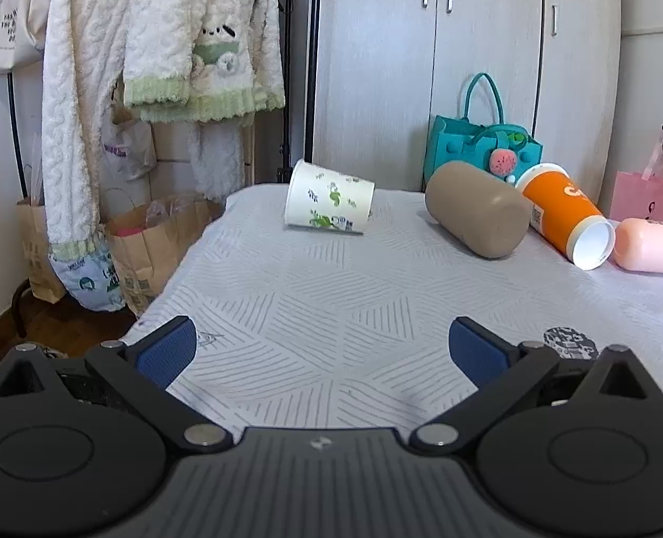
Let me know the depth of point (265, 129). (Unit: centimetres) 124.5
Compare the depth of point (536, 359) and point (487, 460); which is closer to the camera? point (487, 460)
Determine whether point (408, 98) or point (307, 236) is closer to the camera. point (307, 236)
